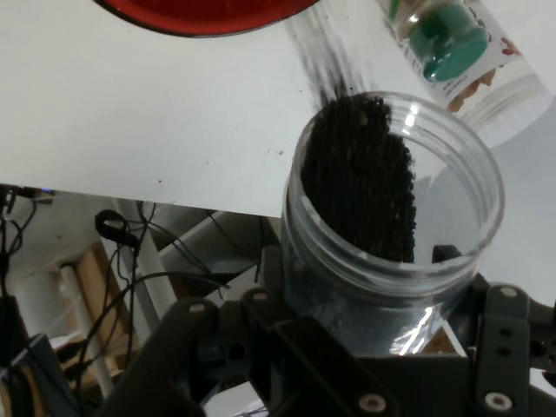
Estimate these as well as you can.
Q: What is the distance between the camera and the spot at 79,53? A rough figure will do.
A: approximately 12 inches
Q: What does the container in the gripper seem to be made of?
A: It seems to be made of clear plastic or glass.
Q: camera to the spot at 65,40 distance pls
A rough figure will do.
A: approximately 11 inches
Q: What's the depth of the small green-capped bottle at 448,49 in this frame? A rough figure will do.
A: approximately 10 inches
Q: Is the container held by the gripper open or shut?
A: Open
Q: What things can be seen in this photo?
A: Clear jar, dark grains, red dish, green-capped container, white table, black gripper, cables
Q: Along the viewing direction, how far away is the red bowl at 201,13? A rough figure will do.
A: approximately 9 inches
